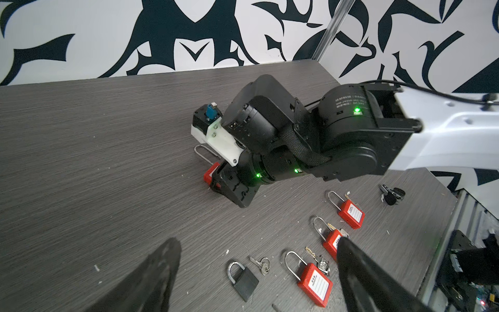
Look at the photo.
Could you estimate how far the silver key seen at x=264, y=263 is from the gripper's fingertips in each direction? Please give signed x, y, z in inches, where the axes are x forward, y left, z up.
(8.0, -0.6, -5.2)
